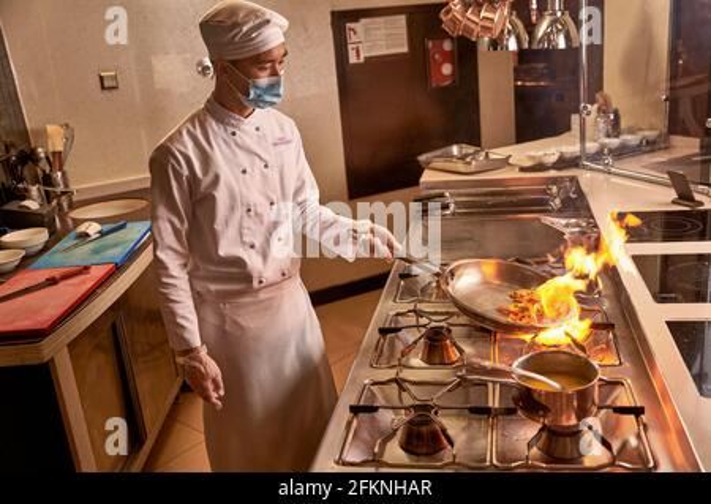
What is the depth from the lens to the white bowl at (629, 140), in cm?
272.3
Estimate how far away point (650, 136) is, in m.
2.752
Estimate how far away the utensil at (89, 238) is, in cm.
251.5
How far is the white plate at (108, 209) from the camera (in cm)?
288.9
